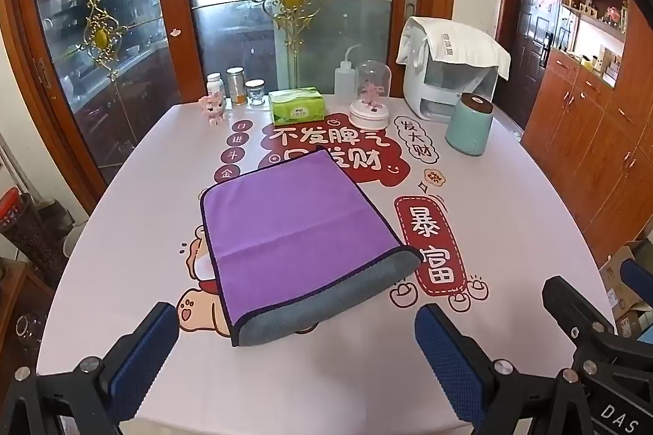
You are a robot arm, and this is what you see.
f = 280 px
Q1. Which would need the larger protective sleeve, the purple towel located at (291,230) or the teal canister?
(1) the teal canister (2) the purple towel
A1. 2

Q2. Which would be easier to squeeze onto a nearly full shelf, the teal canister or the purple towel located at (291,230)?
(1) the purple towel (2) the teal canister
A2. 2

